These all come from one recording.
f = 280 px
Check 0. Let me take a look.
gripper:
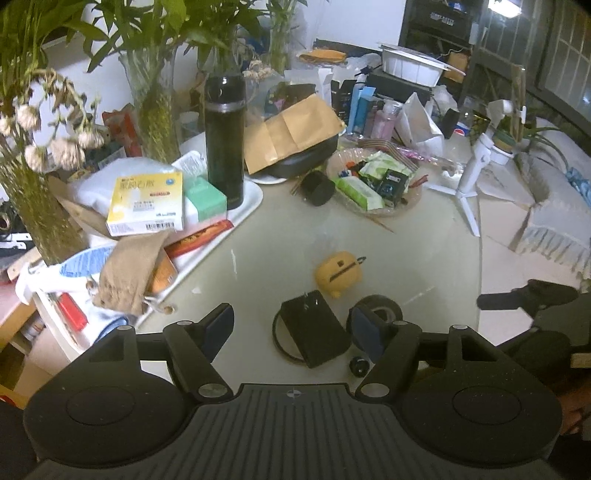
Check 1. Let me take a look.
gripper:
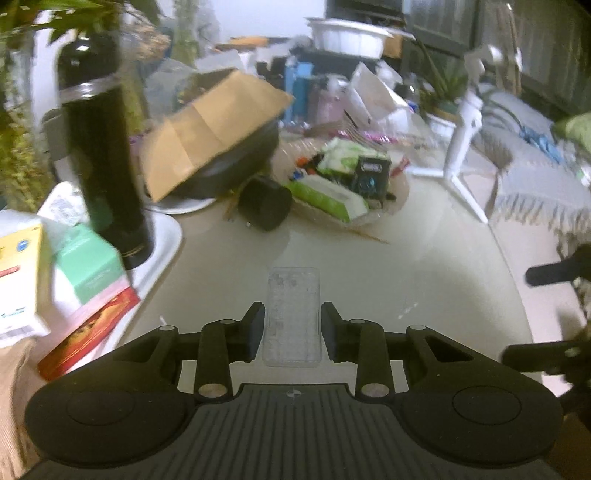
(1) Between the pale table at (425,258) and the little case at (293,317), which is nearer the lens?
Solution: little case
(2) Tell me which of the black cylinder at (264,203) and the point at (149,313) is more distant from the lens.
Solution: black cylinder at (264,203)
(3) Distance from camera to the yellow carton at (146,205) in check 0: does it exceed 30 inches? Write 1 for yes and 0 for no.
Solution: 0
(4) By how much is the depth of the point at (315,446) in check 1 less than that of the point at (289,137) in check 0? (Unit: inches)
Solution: 17.8
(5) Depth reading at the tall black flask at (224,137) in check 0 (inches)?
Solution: 15.4
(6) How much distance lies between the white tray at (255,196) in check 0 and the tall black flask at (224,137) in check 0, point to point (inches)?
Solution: 5.6
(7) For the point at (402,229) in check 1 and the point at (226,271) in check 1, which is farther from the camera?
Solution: point at (402,229) in check 1
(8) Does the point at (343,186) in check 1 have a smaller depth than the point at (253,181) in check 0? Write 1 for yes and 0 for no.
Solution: 1
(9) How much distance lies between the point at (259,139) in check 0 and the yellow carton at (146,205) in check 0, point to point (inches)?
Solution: 9.9
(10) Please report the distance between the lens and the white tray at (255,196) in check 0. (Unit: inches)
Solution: 20.0
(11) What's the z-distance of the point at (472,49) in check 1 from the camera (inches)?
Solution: 48.3
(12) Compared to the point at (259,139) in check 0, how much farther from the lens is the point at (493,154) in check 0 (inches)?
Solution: 29.5
